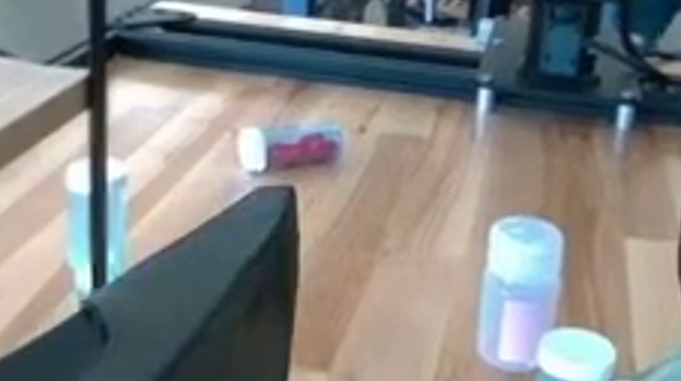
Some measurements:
How wide does the bottle at pixel [523, 238] measure? No need to be exact.
Answer: 3 cm
Looking at this picture, how long is the bottle at pixel [523, 238]? No need to be exact.
Answer: 7 cm
what is distance of the bottle at pixel [523, 238] to the camera
No need to be exact.
Answer: 42 cm
